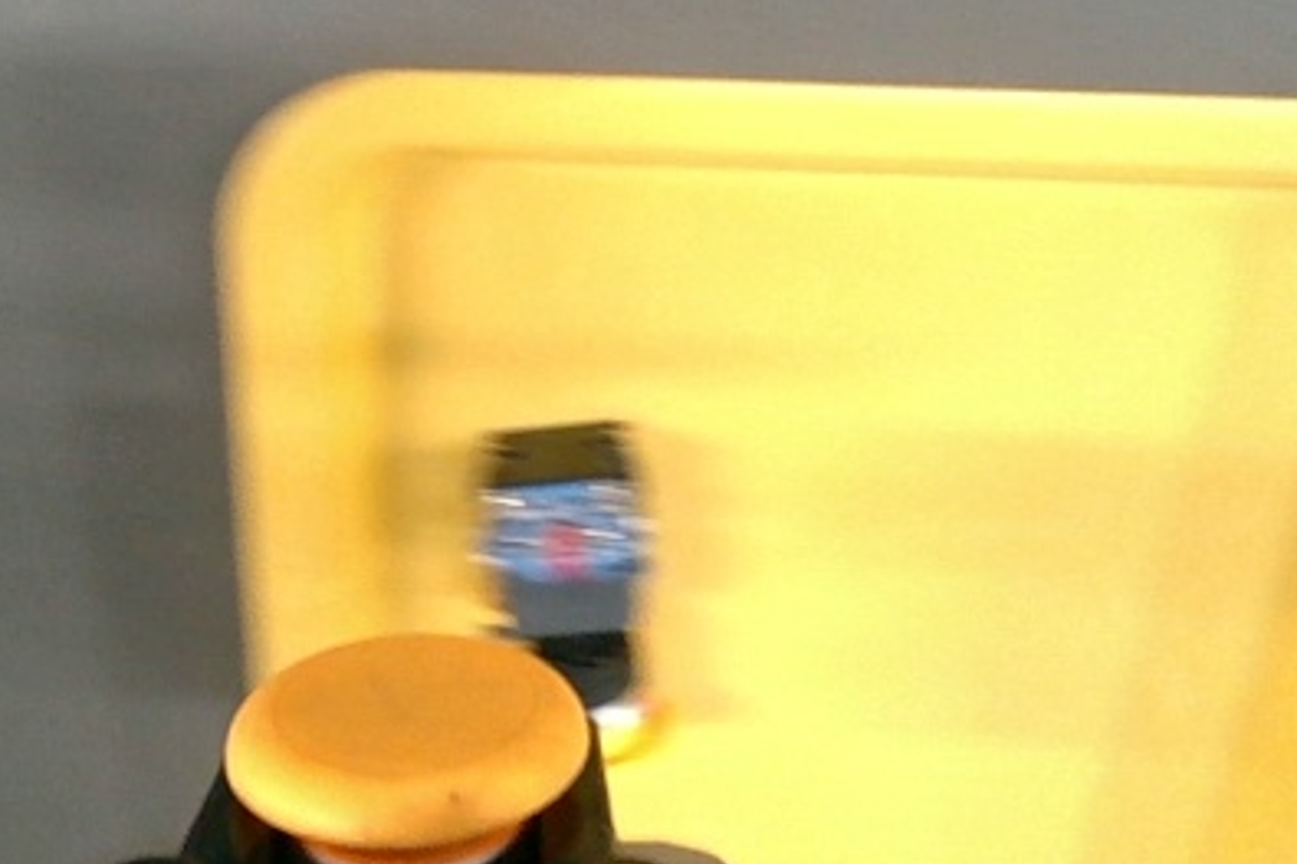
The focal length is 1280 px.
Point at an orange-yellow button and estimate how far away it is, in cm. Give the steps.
Position in the image: (395, 750)
Endpoints: (228, 752), (586, 752)
Apparent size = 586 − 228 = 358 px
Actual size ≈ 3.8 cm
Depth = focal length × actual size ÷ apparent size = 1280 × 3.8 ÷ 358 = 13.6 cm
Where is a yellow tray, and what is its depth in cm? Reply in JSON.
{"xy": [1075, 428], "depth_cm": 29.0}
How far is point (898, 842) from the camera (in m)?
0.34
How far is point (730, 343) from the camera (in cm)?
28.9
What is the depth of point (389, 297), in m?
0.29
